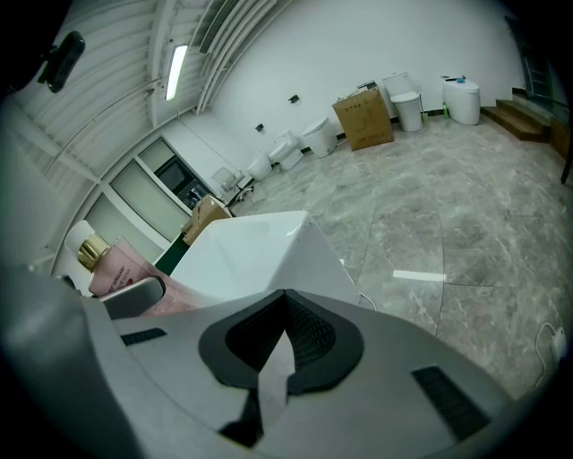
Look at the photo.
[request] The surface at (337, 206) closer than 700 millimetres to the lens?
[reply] No
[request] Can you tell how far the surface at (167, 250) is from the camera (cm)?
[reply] 199.7 centimetres
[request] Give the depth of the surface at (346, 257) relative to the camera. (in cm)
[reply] 73.3 centimetres
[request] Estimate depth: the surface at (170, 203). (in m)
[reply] 2.626 metres
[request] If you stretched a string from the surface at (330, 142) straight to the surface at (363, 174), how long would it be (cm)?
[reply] 115.2 centimetres
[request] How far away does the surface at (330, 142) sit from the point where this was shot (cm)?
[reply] 192.0 centimetres
